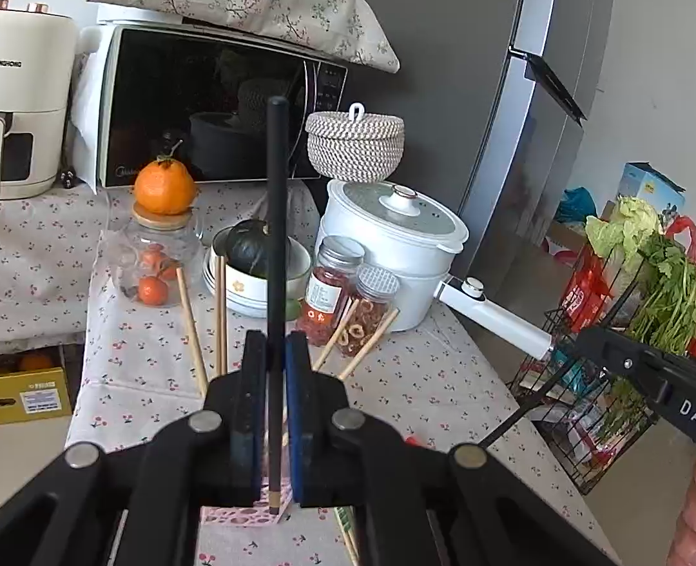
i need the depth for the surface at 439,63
74 cm

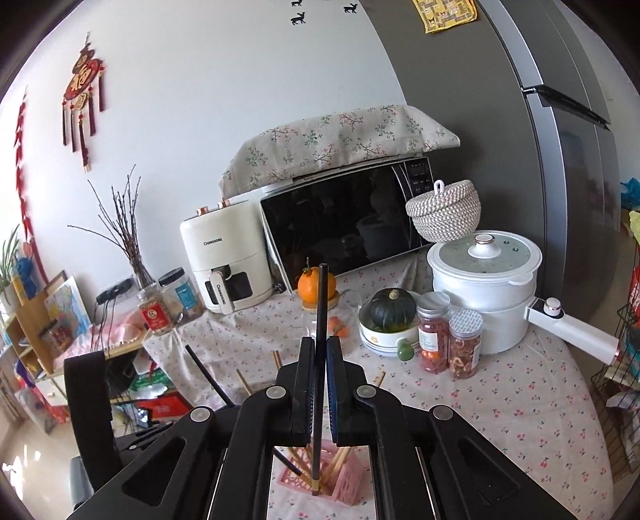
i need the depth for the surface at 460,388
35 cm

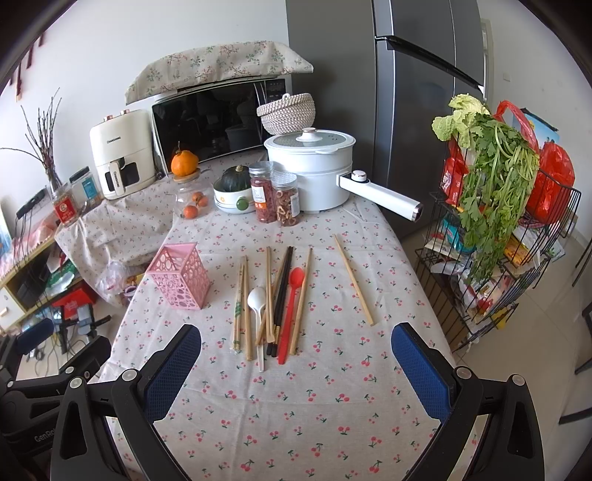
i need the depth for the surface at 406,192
75 cm

